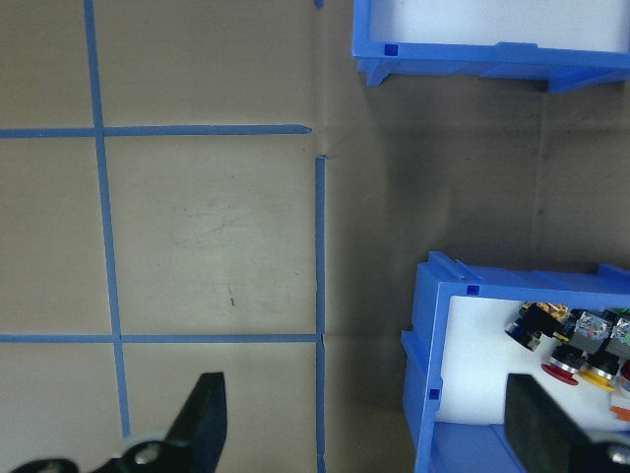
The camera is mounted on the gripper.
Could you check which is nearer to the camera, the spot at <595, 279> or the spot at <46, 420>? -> The spot at <595, 279>
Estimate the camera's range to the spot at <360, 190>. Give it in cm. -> 50.2 cm
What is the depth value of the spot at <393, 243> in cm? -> 51.1 cm
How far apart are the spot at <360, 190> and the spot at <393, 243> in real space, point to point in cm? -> 7.0 cm
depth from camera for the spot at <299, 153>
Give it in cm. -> 49.7 cm
